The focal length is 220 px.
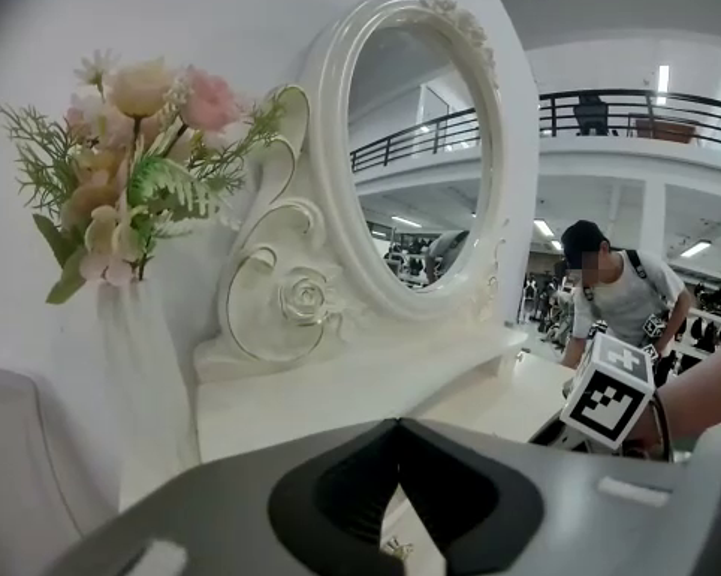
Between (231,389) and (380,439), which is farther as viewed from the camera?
(231,389)

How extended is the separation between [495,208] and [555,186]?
3286 millimetres

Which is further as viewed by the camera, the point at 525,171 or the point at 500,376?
the point at 525,171

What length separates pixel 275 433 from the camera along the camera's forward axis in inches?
6.72

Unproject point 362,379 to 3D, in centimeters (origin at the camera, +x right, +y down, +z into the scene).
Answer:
(0.1, 11.7, 27.7)

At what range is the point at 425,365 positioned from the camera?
323 millimetres

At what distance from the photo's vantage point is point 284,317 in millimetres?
249

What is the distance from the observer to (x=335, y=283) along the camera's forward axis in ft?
0.962

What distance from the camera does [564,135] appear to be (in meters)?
1.951

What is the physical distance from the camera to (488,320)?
589 mm

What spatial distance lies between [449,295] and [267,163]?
0.392 meters

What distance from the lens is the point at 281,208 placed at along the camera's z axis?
0.762 ft

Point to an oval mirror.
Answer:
(427, 157)

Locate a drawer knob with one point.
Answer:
[400,546]

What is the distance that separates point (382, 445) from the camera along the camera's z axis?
3.24 inches

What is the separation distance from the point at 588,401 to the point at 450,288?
0.360 meters

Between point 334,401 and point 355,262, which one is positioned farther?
point 355,262

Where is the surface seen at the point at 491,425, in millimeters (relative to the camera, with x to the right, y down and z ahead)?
(211, 228, 291)

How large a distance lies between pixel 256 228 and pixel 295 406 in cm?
18.4
